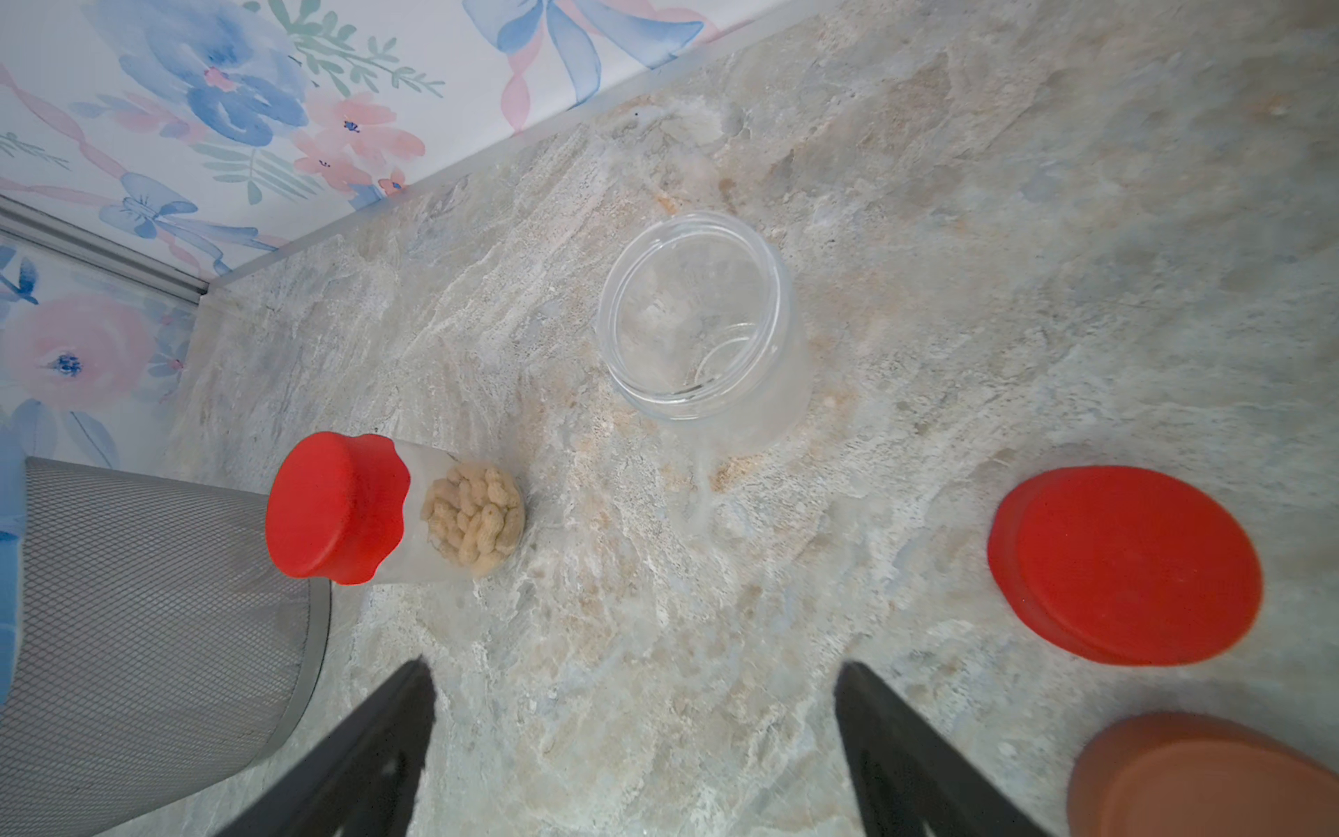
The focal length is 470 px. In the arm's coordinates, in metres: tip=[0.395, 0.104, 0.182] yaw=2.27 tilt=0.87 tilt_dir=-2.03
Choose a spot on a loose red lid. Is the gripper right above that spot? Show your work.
Loose red lid: pixel (1128, 566)
Going straight down, the gripper lands at: (782, 625)
Error right in the picture ≈ 0.128 m
Error up in the picture ≈ 0.026 m
Picture right, in the arm's axes = (cos(yaw), sin(yaw)) = (cos(2.27), sin(2.27)) = (-0.644, 0.765)
Picture up, in the arm's axes = (-sin(yaw), cos(yaw)) = (-0.765, -0.644)
Move = error right × picture right + error up × picture up = 0.128 × (-0.644, 0.765) + 0.026 × (-0.765, -0.644) = (-0.102, 0.081) m
Goal = tip + move = (0.395, 0.104) + (-0.102, 0.081) = (0.293, 0.185) m
Length of the move = √((-0.102)² + 0.081²) = 0.130 m
Lined up (within 0.02 m)? 0.130 ≥ 0.02, so no
